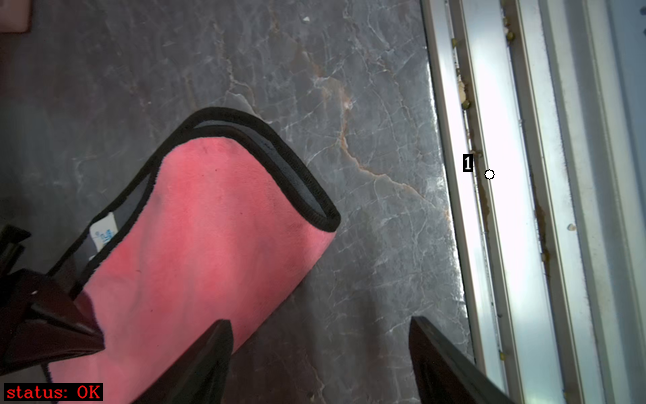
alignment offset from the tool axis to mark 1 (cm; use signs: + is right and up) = (10.4, 3.8)
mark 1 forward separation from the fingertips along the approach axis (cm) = 6.9
